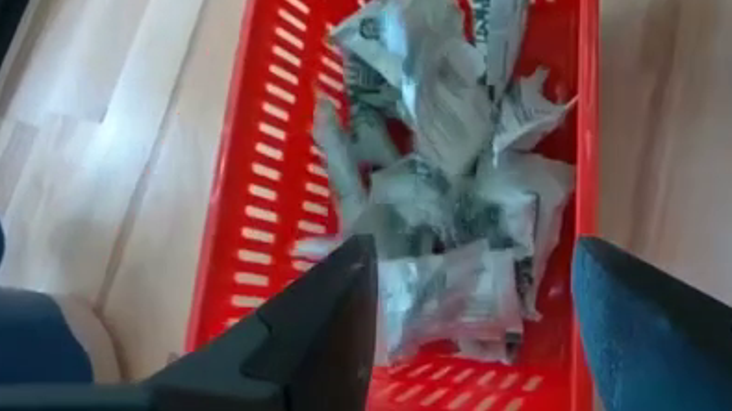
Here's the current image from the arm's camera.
If the jaws kept going straight ahead, would they pass within 3cm of the red basket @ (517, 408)? (yes/no)
No
How far forward of the tool tip is the red basket, along the tool axis, in cm? Leave out the unit.
2.4
